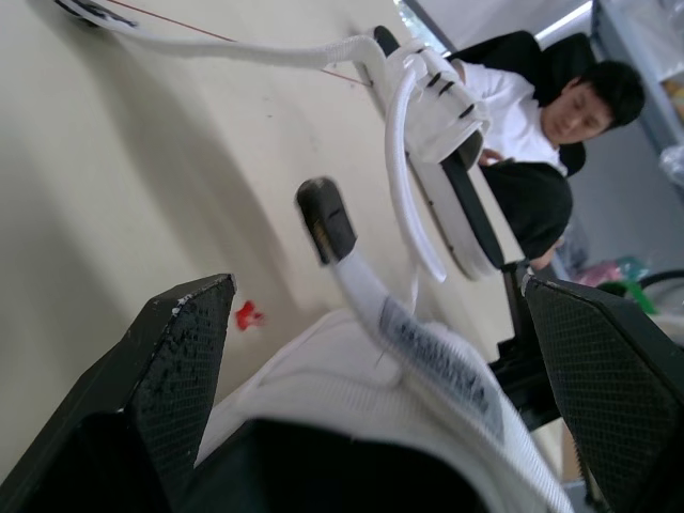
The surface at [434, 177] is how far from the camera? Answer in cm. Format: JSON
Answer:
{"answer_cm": 36.1}
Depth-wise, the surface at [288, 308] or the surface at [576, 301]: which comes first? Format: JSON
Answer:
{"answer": "surface at [576, 301]"}
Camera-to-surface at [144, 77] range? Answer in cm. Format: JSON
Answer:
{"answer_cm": 16.0}
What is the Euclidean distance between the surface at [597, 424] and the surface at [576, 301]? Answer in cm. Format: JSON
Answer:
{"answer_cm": 2.2}
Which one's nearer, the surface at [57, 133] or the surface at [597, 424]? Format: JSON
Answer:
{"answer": "surface at [597, 424]"}
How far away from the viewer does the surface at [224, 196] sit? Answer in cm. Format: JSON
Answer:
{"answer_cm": 17.0}
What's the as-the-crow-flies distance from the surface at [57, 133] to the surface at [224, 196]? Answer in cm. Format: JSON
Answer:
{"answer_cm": 6.1}
